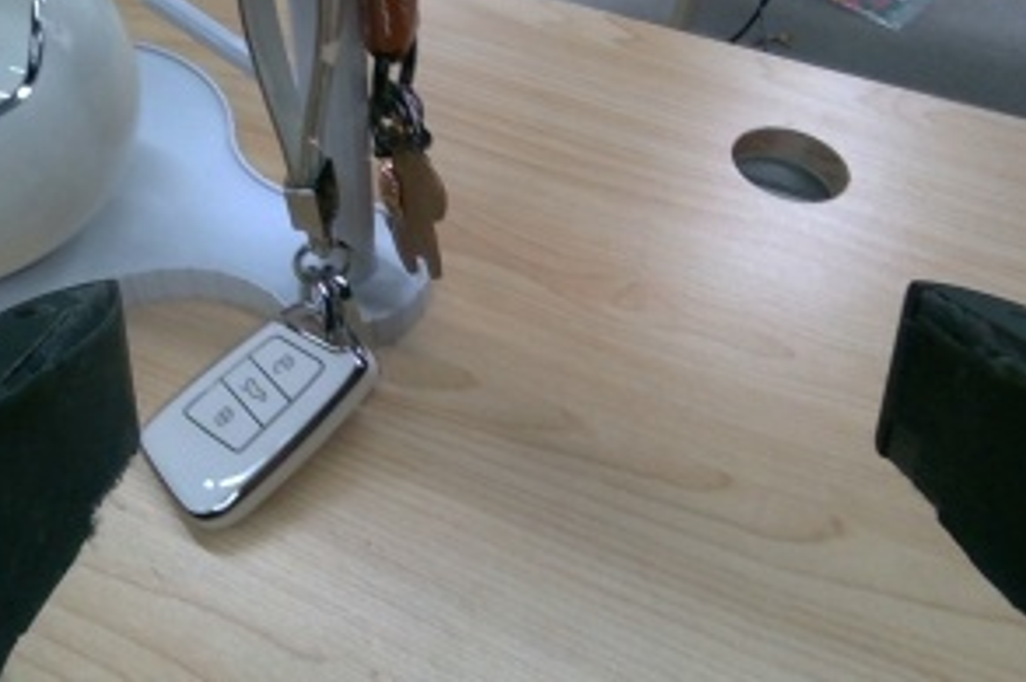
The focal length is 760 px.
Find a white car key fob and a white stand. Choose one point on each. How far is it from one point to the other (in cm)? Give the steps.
White car key fob: at (267, 403), depth ≈ 20.9 cm
White stand: at (190, 236), depth ≈ 26.8 cm
Gap in the image plane ≈ 6.3 cm
Depth gap = 26.8 − 20.9 = 5.9 cm
Straight-line distance = √(gap in the image plane² + depth gap²) = √(6.3² + 5.9²) = 8.6 cm
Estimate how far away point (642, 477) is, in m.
0.227
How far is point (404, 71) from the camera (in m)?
0.208
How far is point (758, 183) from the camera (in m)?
0.328
